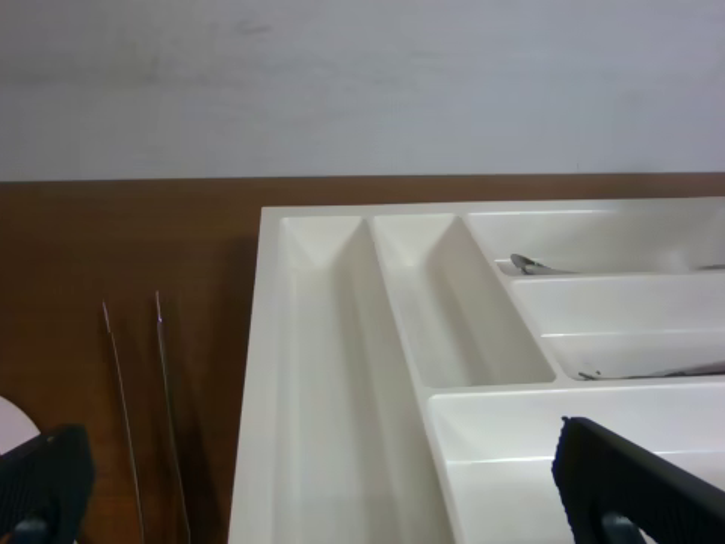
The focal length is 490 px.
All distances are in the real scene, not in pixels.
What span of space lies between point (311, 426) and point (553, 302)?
19.5 centimetres

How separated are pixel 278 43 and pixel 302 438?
42.8 cm

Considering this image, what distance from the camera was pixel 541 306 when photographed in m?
0.364

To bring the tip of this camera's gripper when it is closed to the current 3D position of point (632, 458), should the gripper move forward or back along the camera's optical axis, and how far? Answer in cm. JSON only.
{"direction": "back", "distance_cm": 1.7}

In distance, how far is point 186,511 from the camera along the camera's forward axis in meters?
0.247

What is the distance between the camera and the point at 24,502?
0.071 m

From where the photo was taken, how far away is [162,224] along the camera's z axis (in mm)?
493

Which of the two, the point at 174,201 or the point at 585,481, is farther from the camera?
the point at 174,201

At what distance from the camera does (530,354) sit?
0.302 metres

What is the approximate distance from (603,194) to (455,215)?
0.898 feet

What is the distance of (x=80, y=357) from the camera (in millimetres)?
332

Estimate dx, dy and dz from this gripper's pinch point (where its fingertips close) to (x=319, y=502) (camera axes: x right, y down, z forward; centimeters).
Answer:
(-1.5, 8.8, 16.2)

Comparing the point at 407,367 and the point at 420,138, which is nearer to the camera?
the point at 407,367

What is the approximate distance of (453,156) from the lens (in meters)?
0.621

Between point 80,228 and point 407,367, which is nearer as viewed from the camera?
point 407,367

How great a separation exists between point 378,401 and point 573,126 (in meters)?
0.467

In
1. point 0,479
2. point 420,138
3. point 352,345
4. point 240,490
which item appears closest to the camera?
point 0,479

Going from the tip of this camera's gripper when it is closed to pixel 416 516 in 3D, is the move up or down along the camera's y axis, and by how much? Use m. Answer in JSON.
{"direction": "down", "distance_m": 0.091}

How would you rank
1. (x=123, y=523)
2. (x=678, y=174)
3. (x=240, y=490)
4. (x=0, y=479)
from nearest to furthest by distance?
(x=0, y=479)
(x=240, y=490)
(x=123, y=523)
(x=678, y=174)

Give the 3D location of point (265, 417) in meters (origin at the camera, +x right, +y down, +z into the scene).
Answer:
(-0.049, 0.073, 0.242)

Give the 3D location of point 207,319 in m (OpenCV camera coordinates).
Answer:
(-0.121, 0.037, 0.373)

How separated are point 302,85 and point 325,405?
38.9 cm

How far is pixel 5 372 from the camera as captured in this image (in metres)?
0.315

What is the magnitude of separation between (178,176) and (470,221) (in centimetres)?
37.3

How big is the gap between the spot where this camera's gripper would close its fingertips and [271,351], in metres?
0.193

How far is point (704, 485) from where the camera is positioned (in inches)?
2.77

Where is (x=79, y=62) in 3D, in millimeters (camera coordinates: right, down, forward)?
(-313, -231, 517)
